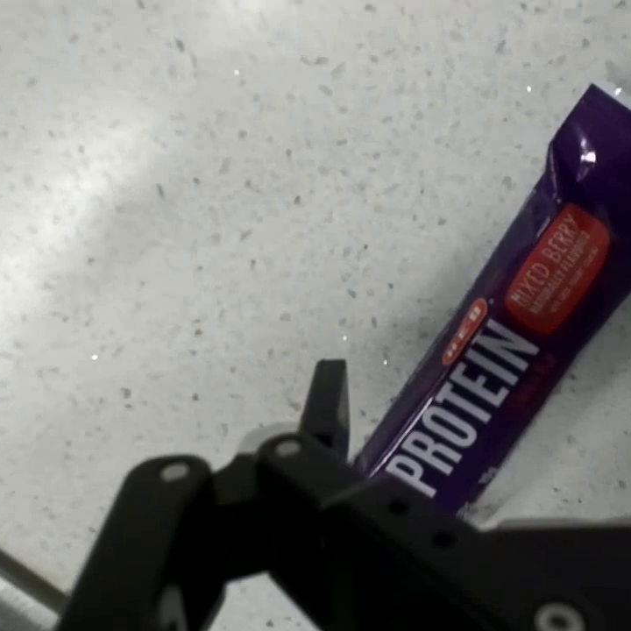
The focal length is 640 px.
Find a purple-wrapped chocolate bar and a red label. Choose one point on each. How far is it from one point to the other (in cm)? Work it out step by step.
Purple-wrapped chocolate bar: at (628, 187), depth ~ 17.3 cm
Red label: at (563, 265), depth ~ 17.5 cm
Offset across the image ~ 2.7 cm
Depth offset = 17.5 - 17.3 = 0.2 cm
Distance = sqrt(offset across the image**2 + depth offset**2) = sqrt(2.7**2 + 0.2**2) = 2.7 cm
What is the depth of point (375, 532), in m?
0.086
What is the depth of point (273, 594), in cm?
22.2
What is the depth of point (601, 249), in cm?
17.6
